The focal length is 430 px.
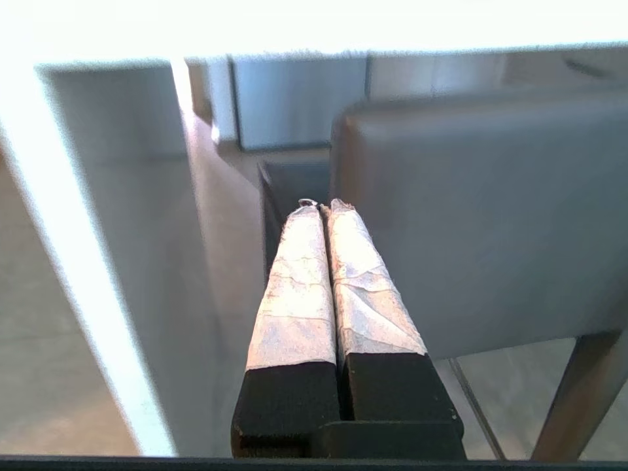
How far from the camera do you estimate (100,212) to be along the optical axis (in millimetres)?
336

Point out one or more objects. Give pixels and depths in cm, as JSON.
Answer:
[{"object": "stool", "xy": [512, 216], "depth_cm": 34.0}]

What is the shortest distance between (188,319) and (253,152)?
1526 millimetres

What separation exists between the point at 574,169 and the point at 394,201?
0.465 ft

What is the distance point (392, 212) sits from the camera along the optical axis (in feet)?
1.016

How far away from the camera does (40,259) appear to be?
1428mm

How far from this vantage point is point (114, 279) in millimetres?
359

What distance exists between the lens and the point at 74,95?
0.972 feet

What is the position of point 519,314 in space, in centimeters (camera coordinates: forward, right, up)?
(41.6, 19.5, -7.6)

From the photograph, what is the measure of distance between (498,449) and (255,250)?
918 millimetres

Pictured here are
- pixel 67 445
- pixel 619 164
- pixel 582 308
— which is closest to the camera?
pixel 619 164

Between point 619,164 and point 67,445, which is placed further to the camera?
point 67,445

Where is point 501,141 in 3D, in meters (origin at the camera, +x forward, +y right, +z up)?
(0.299, 0.127, 0.063)

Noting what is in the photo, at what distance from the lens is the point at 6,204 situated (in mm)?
1743

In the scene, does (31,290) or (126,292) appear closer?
(126,292)

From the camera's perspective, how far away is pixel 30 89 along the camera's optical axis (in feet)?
0.867

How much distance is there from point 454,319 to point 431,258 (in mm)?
84

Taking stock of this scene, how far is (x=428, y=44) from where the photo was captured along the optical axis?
0.933 ft
